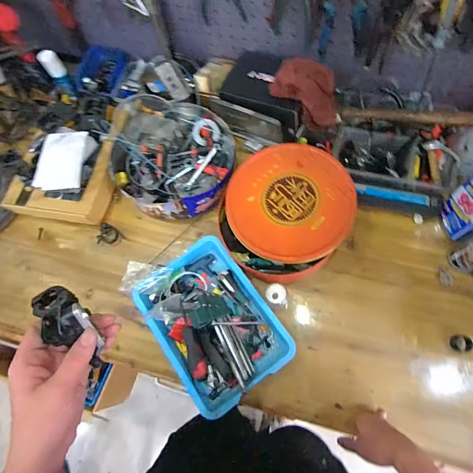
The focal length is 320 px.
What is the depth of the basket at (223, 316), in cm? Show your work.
Edge pixels: (147, 275), (237, 405)
True size ~ 33.6 cm
Apparent size = sqrt((237 - 147)**2 + (405 - 275)**2) = 158 px
Distance = focal length * true size / apparent size = 320 * 33.6 / 158 = 68.1 cm
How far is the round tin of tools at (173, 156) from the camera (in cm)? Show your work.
Edge pixels: (111, 156), (236, 156)
True size ~ 31.2 cm
Apparent size = 236 - 111 = 125 px
Distance = focal length * true size / apparent size = 320 * 31.2 / 125 = 79.9 cm
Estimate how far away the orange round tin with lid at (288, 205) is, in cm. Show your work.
Edge pixels: (288, 143), (288, 283)
True size ~ 31.6 cm
Apparent size = 283 - 143 = 140 px
Distance = focal length * true size / apparent size = 320 * 31.6 / 140 = 72.2 cm
